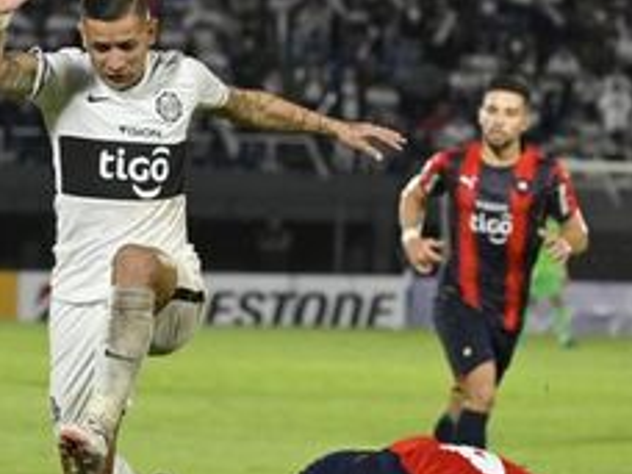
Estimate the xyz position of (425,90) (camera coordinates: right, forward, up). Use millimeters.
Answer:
(1842, 49566, 2477)

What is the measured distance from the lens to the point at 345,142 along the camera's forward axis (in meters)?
11.8

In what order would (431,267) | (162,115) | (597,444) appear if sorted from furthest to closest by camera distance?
(597,444)
(431,267)
(162,115)

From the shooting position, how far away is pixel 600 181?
4814cm

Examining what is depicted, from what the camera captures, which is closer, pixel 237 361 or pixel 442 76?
pixel 237 361

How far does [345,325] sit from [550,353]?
9125mm

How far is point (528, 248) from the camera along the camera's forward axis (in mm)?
17029

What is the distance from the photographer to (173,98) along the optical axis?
37.9 ft

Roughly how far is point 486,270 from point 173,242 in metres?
5.65

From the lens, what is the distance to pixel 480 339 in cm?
1694

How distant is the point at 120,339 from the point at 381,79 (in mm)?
38563

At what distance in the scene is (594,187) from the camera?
48419mm

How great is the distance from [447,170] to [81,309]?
18.8 feet

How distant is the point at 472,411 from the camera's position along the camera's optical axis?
1671 cm

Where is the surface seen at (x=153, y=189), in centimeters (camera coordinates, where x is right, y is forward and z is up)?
(-64, 1154, 19)

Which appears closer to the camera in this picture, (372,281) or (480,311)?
(480,311)

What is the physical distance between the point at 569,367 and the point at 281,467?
671 inches

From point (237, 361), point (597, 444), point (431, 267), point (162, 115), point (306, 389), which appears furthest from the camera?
point (237, 361)

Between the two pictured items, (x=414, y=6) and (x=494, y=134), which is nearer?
(x=494, y=134)

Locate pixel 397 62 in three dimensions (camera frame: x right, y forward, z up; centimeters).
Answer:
(139, 4999, 297)

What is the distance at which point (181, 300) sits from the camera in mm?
11604

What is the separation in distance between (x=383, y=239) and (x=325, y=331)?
2992 mm

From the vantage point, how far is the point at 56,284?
38.7 feet
